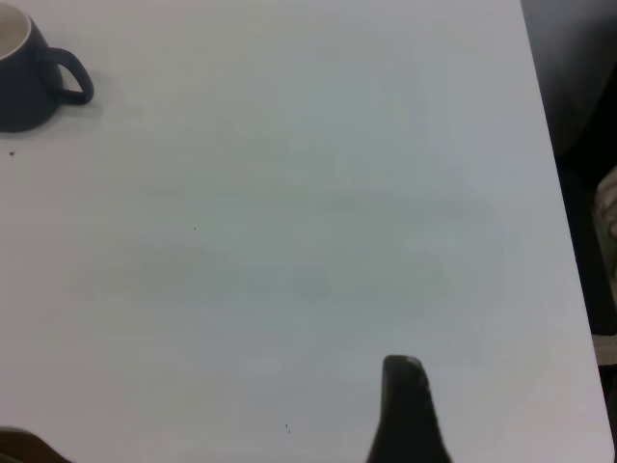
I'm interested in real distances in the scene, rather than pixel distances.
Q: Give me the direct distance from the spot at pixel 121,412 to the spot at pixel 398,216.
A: 0.288 metres
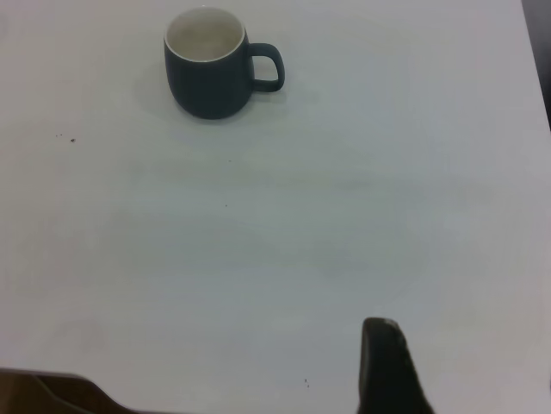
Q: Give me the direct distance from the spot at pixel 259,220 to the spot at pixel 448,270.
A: 0.187 metres
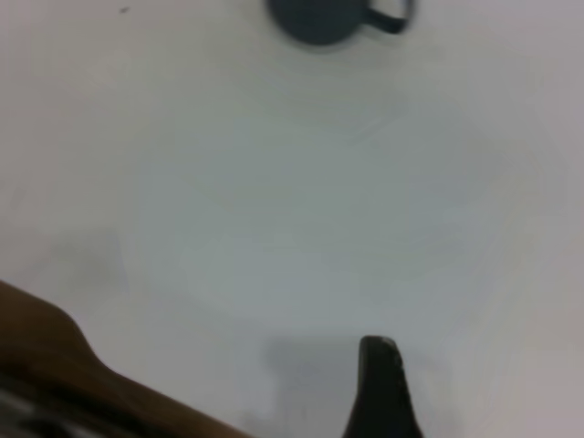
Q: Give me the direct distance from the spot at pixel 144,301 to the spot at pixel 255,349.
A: 0.092 metres
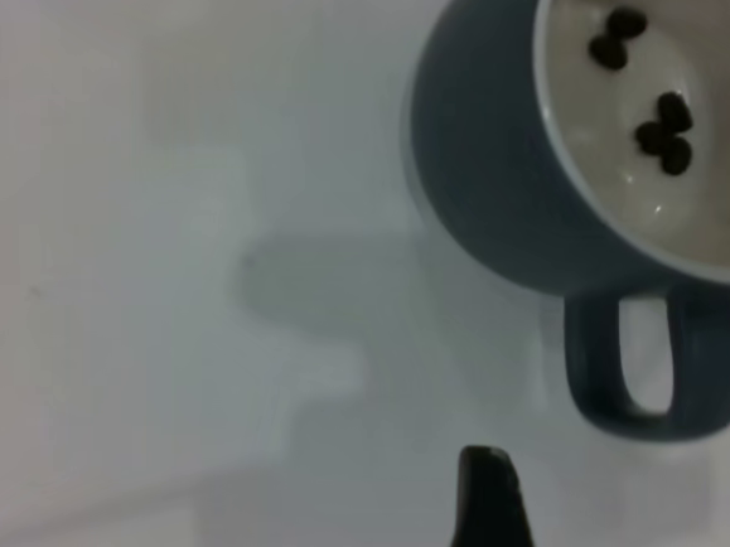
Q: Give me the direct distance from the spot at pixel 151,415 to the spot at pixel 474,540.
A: 0.140 metres
